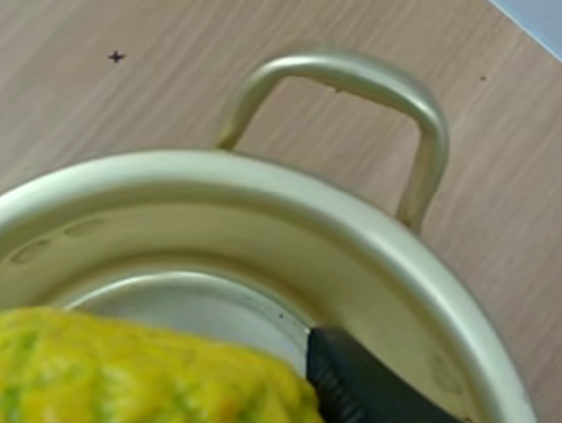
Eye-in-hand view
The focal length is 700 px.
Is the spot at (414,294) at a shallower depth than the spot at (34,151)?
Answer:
yes
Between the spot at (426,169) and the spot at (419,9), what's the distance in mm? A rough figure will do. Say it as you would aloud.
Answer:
sixty-three millimetres
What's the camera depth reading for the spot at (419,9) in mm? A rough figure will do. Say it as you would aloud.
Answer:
two hundred sixty-four millimetres
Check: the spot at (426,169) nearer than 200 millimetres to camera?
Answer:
no
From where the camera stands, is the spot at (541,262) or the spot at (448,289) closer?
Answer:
the spot at (448,289)
